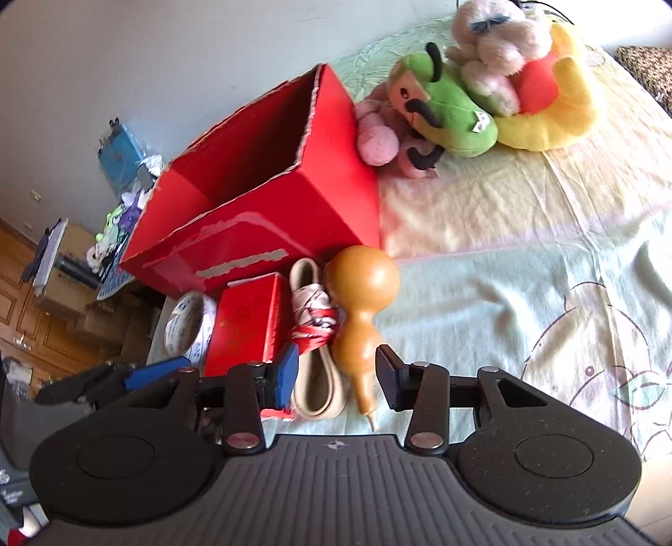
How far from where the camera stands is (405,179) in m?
0.325

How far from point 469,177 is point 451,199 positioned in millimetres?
32

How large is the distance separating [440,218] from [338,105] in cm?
15.2

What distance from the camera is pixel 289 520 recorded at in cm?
3.7

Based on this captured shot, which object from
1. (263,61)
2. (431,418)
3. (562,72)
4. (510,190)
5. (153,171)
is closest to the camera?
(431,418)

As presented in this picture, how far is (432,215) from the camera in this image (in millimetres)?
285

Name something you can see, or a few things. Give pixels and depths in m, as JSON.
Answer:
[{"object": "packet", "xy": [248, 324], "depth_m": 0.276}, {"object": "box", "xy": [269, 219], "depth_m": 0.240}]

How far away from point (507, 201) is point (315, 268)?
0.599ft

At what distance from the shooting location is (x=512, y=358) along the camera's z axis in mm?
189

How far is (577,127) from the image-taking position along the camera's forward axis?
0.193 meters

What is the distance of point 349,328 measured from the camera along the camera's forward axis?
23.5 cm

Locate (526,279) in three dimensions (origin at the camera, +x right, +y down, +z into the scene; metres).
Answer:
(0.144, 0.006, 0.208)

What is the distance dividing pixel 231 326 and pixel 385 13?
0.708 meters

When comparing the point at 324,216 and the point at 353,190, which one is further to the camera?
the point at 353,190

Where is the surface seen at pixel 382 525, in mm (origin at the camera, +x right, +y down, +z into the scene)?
(7, 39, 36)

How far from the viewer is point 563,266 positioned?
19.3cm

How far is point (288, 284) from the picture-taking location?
0.973 feet

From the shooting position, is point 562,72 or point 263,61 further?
point 263,61
